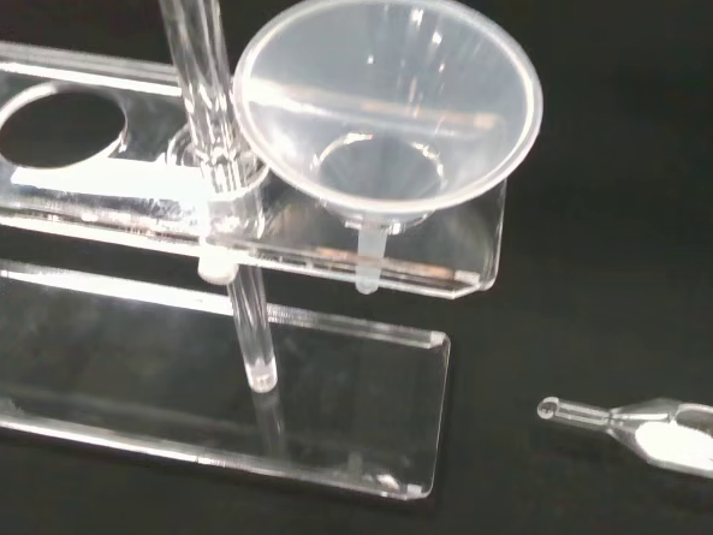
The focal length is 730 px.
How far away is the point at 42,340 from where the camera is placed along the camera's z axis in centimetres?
41.8

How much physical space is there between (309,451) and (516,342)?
13.6cm

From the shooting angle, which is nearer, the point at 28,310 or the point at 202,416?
the point at 202,416

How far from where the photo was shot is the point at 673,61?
22.54 inches

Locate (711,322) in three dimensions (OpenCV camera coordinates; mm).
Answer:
(210, 33, 437)

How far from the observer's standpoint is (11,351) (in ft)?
1.356

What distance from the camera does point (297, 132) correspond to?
0.249m

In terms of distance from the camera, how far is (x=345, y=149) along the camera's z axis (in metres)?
0.258

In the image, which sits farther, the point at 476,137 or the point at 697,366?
the point at 697,366

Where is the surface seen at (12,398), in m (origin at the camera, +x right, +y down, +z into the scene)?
(-0.184, 0.070, 0.398)

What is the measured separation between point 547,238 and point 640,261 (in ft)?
0.190

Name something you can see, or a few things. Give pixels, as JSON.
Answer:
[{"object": "small clear spoon", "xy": [653, 427]}]

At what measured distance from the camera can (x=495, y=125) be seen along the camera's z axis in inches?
8.83

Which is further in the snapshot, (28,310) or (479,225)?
(28,310)

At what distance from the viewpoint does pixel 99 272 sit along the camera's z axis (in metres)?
0.446

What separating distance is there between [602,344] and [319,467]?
179 millimetres

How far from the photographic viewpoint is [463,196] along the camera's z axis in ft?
0.652

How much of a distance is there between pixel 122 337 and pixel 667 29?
481mm
